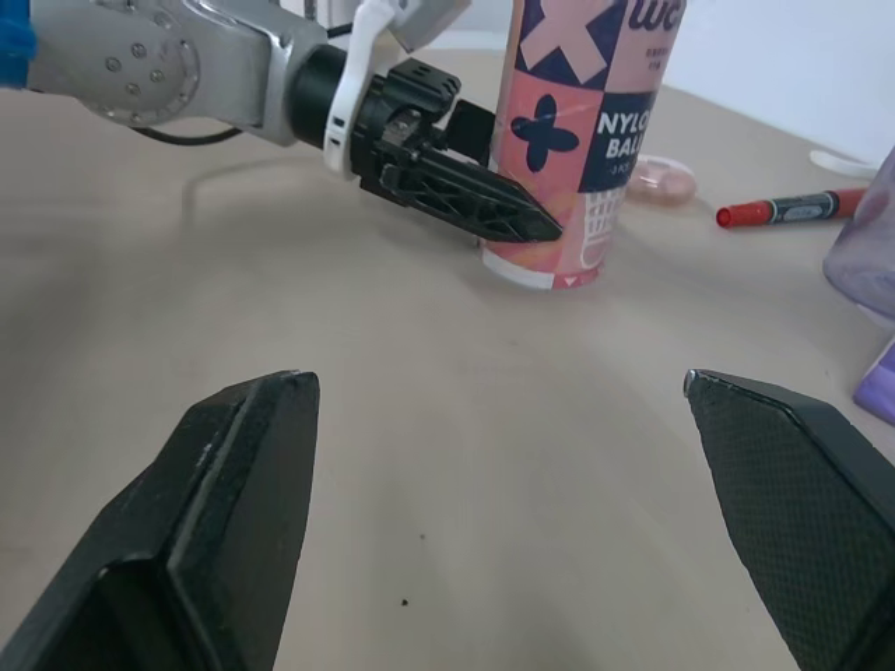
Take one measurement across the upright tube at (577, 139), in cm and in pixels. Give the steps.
Actual size ≈ 6.4 cm
Edge pixels: (495, 126), (639, 149)
Apparent size = √((639 − 495)² + (149 − 126)²) = 146 px
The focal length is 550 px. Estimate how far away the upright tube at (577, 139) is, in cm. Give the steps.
Depth = focal length × actual size ÷ apparent size = 550 × 6.4 ÷ 146 = 24.1 cm
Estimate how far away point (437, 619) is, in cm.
13.9
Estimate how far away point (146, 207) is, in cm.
28.9
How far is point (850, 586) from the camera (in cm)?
6.2
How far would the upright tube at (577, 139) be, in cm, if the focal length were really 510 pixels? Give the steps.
Depth = focal length × actual size ÷ apparent size = 510 × 6.4 ÷ 146 = 22.4 cm
